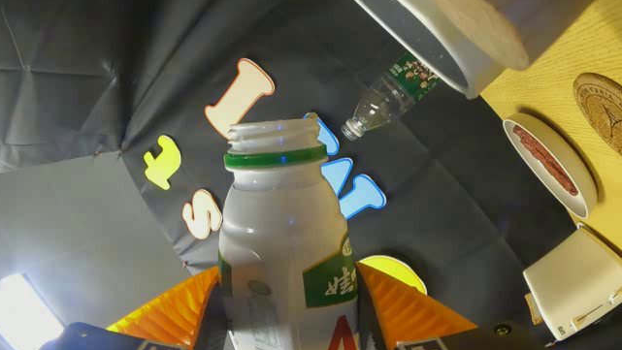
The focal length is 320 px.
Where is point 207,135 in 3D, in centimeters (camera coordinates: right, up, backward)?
(-35.8, 15.3, -104.8)

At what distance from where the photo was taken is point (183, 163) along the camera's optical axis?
1132 mm

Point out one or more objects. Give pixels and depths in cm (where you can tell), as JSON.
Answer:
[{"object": "white box", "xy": [576, 279]}, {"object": "small white juice bottle", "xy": [288, 264], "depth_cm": 10.2}, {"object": "small white dish", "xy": [551, 168], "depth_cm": 38.5}, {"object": "round cork coaster", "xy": [614, 118]}, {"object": "clear plastic bottle", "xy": [390, 95]}]

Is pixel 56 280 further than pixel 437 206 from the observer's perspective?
Yes

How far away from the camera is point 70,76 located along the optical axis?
2.625 ft

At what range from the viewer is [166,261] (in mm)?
1357

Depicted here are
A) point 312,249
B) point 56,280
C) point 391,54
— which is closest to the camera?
point 312,249

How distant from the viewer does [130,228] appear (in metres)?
1.338

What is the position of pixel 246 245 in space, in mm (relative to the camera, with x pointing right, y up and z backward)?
(-21, -28, -105)

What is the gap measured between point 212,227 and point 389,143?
743 millimetres

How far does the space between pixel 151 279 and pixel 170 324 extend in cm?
150.3

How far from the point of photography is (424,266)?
0.827 metres

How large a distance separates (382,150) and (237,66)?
54.4 cm

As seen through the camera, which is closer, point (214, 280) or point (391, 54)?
point (214, 280)

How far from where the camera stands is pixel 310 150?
104 mm

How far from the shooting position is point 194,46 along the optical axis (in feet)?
2.940

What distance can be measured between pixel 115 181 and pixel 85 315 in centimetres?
79.8

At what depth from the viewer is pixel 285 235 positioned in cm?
10.3
